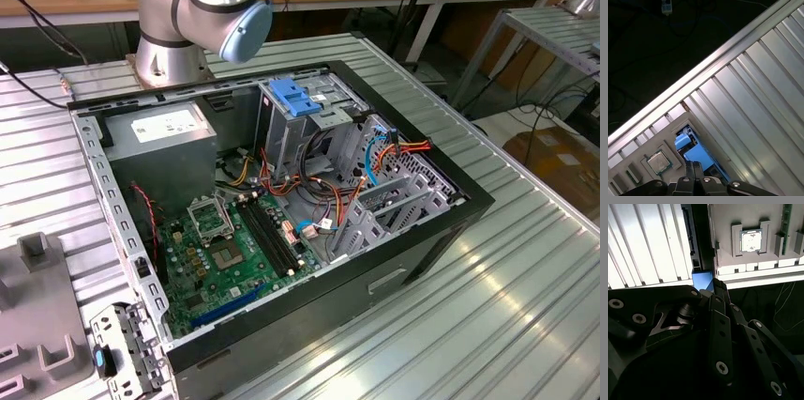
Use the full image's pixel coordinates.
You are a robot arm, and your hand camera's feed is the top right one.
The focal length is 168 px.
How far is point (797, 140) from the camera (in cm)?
32.7
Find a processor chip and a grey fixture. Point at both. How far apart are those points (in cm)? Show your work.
Processor chip: at (658, 162), depth ≈ 31.0 cm
Grey fixture: at (632, 162), depth ≈ 32.0 cm
Offset across the image ≈ 5.2 cm
Depth offset = 32.0 - 31.0 = 1.0 cm
Total distance = √(offset across the image² + depth offset²) = √(5.2² + 1.0²) = 5.3 cm
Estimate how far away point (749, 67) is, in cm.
33.4
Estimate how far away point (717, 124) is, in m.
0.331
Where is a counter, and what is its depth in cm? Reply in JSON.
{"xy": [767, 106], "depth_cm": 33.0}
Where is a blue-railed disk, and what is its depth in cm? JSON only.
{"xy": [696, 155], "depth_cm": 17.4}
